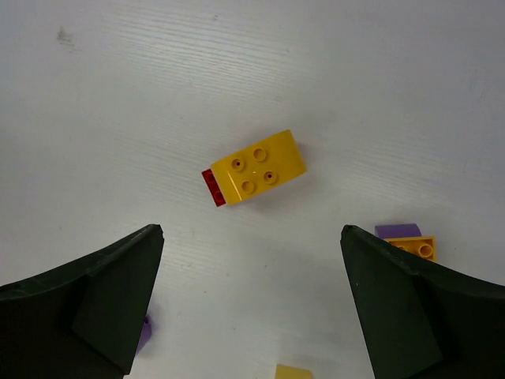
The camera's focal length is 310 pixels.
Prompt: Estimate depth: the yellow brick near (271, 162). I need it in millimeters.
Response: 201

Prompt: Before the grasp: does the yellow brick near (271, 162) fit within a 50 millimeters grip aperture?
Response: Yes

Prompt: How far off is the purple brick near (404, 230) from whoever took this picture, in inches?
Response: 9.4

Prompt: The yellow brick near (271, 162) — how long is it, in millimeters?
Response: 59

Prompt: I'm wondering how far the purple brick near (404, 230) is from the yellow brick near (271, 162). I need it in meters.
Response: 0.124

